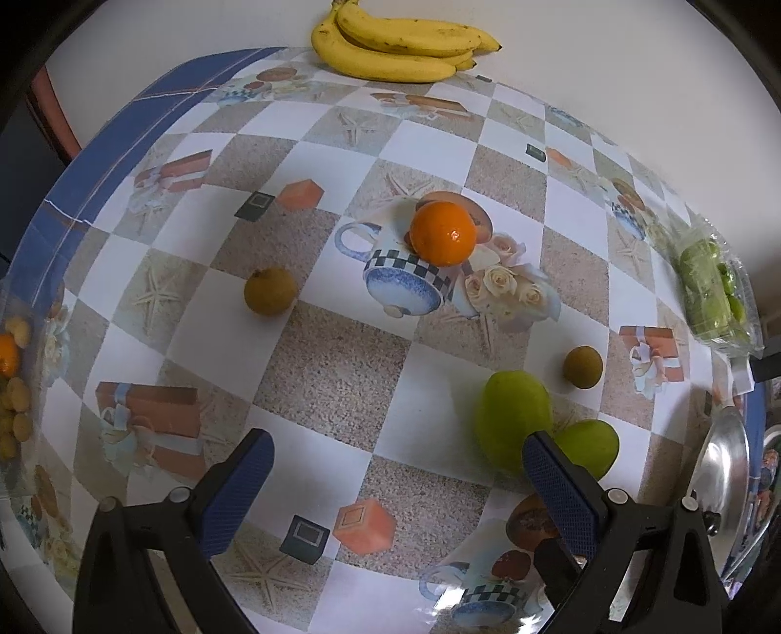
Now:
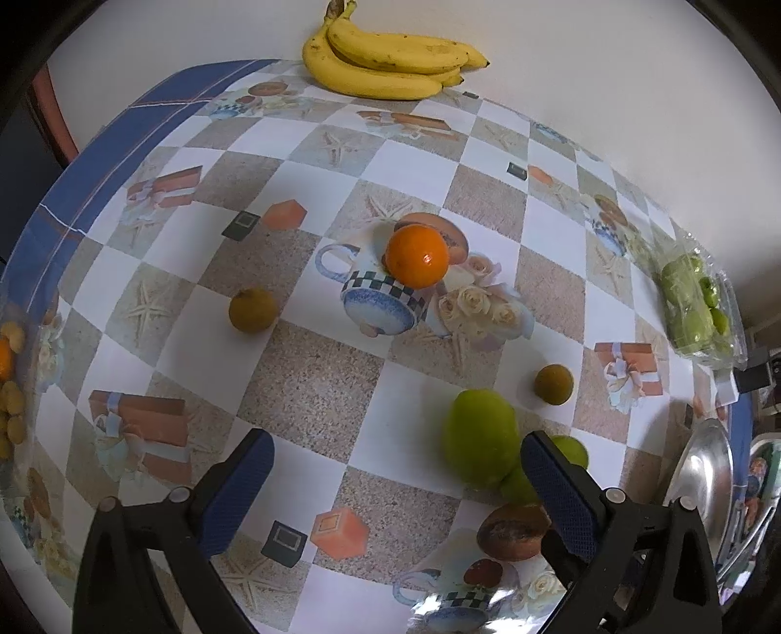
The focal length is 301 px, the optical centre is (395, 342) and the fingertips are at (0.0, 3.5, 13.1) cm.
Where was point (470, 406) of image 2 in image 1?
[502, 389]
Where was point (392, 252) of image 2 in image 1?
[417, 229]
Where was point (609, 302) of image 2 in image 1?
[632, 285]
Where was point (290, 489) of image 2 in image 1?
[311, 481]
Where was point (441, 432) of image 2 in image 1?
[471, 417]
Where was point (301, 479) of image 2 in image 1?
[323, 470]
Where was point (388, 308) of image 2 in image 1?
[413, 288]
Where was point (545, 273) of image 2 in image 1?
[569, 255]
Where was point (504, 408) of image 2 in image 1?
[538, 390]
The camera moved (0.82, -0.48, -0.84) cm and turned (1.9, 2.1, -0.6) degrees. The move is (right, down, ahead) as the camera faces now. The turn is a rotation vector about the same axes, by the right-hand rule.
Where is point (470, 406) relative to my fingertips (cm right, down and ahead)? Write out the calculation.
Same point in image 1: (502, 389)
Lens distortion: too large to triangulate
Depth ≈ 13.4 cm
Right of the camera ≈ 3.5 cm
Down from the camera ≈ 3.0 cm
From the fingertips = (right, down, depth) − fingertips = (3.5, 3.0, 13.4) − (0.0, 3.5, 13.1) = (3.5, -0.5, 0.3) cm
Is that point where the fingertips would close? maybe
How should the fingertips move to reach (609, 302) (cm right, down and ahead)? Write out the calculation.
Same point in image 1: (632, 285)
Lens distortion: too large to triangulate
Depth ≈ 20.8 cm
Right of the camera ≈ 18.3 cm
Down from the camera ≈ -3.4 cm
From the fingertips = (right, down, depth) − fingertips = (18.3, -3.4, 20.8) − (0.0, 3.5, 13.1) = (18.3, -6.9, 7.7) cm
Is that point where the fingertips would close? no
